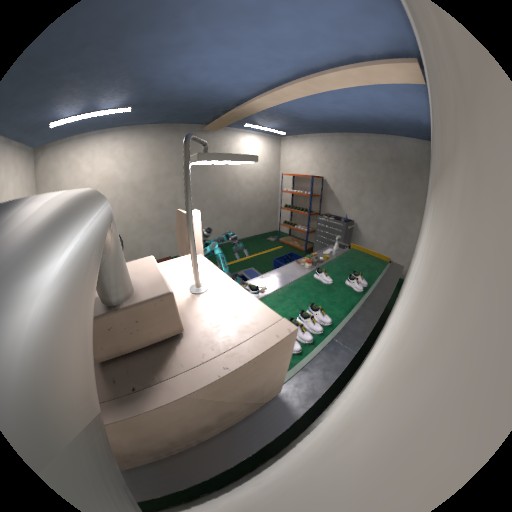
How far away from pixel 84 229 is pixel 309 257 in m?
2.279

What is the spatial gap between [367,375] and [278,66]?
6.839 feet

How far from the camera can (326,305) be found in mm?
1463

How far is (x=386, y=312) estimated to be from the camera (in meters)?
2.321

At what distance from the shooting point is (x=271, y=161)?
175.04 inches

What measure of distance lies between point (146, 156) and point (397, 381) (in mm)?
3761

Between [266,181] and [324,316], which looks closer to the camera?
[324,316]

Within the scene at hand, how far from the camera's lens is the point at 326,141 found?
135.00 inches

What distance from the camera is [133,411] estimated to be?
258 millimetres

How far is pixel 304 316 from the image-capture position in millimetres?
1239

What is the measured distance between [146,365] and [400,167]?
159.82 inches

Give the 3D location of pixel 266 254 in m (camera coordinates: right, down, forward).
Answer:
(0.236, -0.034, 4.200)

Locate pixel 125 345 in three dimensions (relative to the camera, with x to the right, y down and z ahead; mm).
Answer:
(-368, 253, 395)

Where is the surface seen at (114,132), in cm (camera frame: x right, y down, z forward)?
(-242.6, -211.7, 204.2)

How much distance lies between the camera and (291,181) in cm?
456.3

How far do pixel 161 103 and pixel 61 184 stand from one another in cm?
217.0

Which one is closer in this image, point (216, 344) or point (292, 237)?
point (216, 344)

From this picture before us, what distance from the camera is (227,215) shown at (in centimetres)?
422.1

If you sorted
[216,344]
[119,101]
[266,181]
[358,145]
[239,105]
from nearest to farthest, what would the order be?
1. [216,344]
2. [119,101]
3. [239,105]
4. [358,145]
5. [266,181]

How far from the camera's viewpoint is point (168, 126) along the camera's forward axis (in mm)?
2625

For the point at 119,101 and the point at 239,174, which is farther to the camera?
the point at 239,174

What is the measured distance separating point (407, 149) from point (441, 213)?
371.7 centimetres

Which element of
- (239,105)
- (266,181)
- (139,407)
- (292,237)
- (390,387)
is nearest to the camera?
(390,387)
